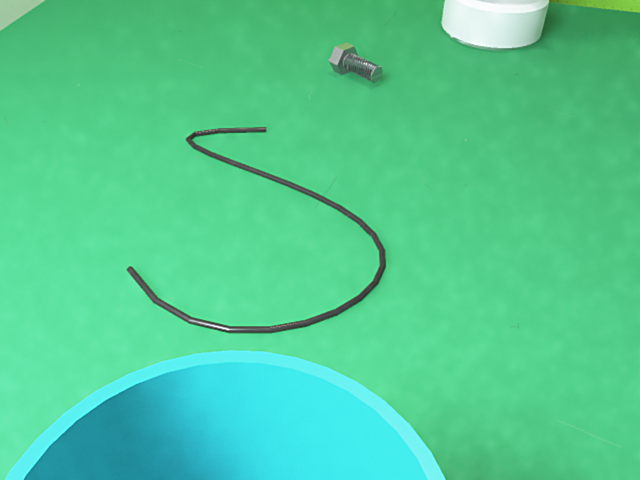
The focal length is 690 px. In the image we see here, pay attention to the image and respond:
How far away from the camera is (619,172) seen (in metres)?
0.40

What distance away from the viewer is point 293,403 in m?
0.15

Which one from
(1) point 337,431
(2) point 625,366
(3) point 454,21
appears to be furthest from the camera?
(3) point 454,21

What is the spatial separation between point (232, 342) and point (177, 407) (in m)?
0.14

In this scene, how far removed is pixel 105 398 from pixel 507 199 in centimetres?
28.5

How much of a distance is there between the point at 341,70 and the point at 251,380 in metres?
0.37

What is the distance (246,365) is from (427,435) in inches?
5.21

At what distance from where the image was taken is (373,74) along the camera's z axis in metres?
0.47

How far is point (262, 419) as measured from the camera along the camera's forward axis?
0.525 ft

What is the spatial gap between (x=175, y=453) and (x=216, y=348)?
4.97 inches

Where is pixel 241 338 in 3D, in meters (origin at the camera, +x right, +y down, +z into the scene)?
(-0.033, 0.042, 0.293)

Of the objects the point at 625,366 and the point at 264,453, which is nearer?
the point at 264,453

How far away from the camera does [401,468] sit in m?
0.14

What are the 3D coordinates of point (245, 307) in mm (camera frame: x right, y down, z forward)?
(-33, 30, 307)

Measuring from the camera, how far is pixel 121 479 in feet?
0.51

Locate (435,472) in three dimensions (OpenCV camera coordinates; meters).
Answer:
(0.021, 0.043, 0.129)

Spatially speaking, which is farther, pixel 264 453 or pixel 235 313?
pixel 235 313

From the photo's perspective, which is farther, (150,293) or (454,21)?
(454,21)

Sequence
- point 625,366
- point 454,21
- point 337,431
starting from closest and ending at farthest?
point 337,431 → point 625,366 → point 454,21

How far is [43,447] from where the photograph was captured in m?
0.13

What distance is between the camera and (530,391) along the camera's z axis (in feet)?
0.91

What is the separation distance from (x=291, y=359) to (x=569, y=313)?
202 mm

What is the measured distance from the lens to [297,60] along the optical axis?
504mm
